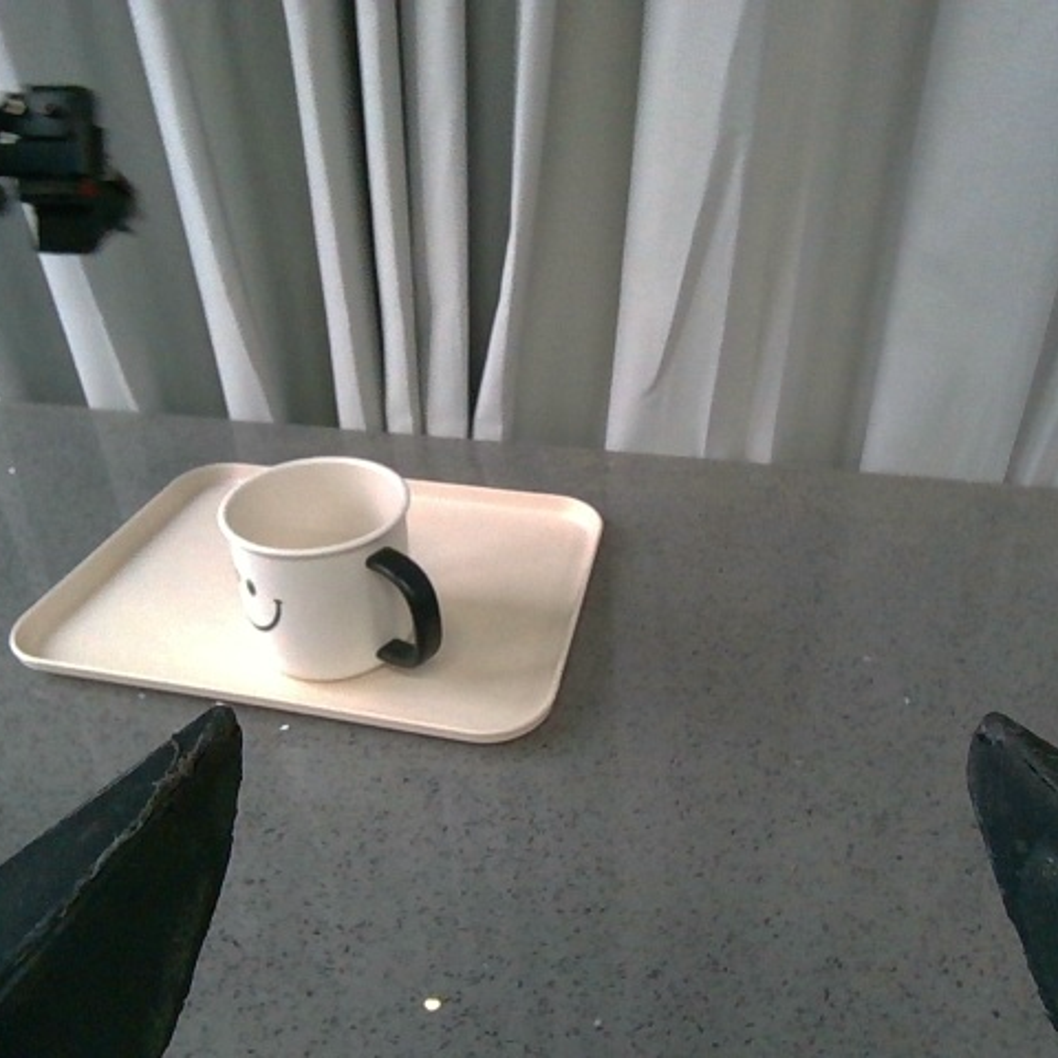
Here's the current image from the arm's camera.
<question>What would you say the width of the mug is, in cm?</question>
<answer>8.4 cm</answer>
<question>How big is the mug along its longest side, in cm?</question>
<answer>11.9 cm</answer>
